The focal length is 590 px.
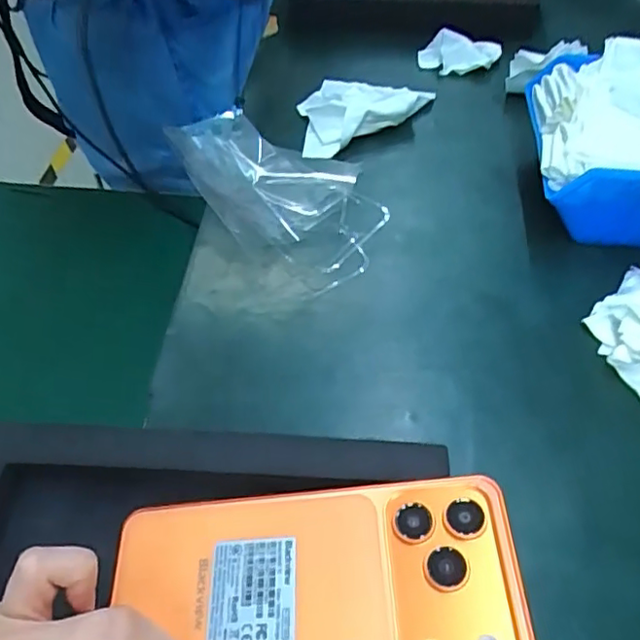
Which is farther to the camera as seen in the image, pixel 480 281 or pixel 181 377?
pixel 480 281

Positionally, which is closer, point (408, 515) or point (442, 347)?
point (408, 515)

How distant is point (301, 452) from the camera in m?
0.270

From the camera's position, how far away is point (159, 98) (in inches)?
27.24

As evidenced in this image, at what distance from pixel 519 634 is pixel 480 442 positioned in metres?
0.103

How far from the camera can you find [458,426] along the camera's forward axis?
0.307 metres

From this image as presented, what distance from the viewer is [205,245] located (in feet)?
1.243

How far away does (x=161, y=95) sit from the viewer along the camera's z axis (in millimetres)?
687

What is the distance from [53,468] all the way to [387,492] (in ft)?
0.494

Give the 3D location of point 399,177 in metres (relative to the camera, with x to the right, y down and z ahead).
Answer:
(0.056, -0.100, 0.416)

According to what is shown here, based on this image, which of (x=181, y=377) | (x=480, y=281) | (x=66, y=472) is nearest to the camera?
(x=66, y=472)

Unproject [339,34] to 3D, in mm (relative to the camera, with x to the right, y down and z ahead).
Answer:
(17, -245, 509)

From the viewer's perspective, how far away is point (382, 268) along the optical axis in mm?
376

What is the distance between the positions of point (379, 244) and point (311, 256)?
44 mm

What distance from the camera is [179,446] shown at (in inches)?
10.67

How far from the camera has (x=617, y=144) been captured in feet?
1.118

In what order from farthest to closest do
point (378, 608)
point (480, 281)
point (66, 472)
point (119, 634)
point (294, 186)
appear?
point (294, 186), point (480, 281), point (66, 472), point (378, 608), point (119, 634)

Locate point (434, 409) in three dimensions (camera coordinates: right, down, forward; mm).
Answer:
(60, 47, 313)

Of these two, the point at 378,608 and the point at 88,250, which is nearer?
the point at 378,608

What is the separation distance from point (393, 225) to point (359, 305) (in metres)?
0.066

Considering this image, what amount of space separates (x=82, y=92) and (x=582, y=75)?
575mm

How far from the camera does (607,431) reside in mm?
305

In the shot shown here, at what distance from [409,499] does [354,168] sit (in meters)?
0.255
